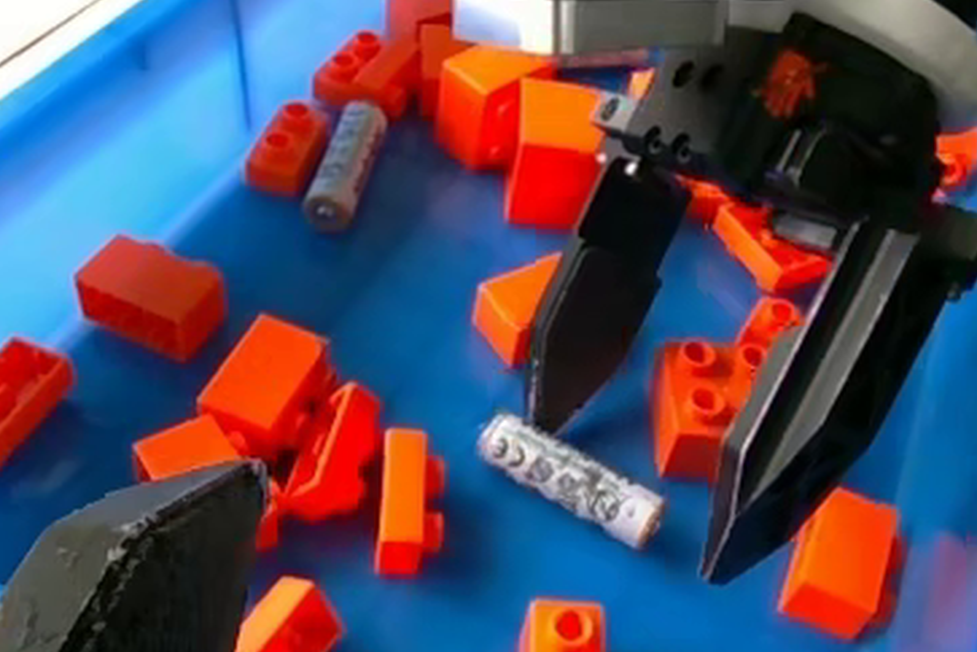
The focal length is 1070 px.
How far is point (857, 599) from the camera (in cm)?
22.8
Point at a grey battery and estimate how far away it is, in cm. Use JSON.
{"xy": [569, 478], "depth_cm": 24.2}
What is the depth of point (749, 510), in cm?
18.9
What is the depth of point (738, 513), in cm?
18.9
